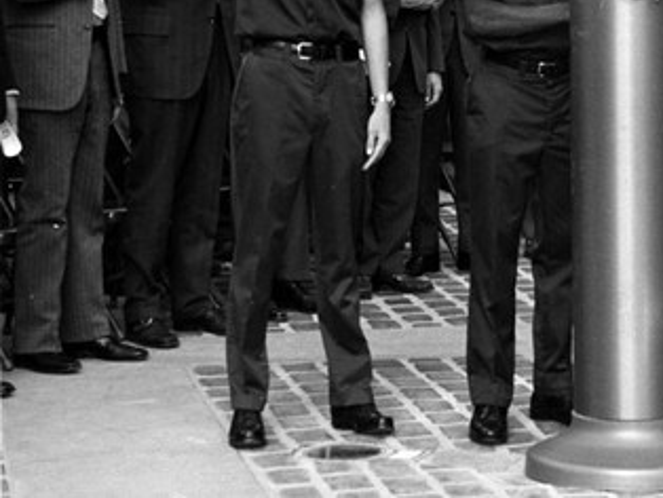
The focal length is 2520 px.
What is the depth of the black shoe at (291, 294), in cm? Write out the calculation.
Opposite edges: (271, 296), (315, 296)
Actual span across the line of sight ~ 19.5 cm
Span in pixels = 315 - 271 = 44 px
Distance = focal length * actual span / span in pixels = 2520 * 19.5 / 44 = 1116.8 cm
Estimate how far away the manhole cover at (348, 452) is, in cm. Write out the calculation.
Opposite edges: (306, 451), (381, 451)
Actual span across the line of sight ~ 25.0 cm
Span in pixels = 381 - 306 = 75 px
Distance = focal length * actual span / span in pixels = 2520 * 25.0 / 75 = 840.0 cm
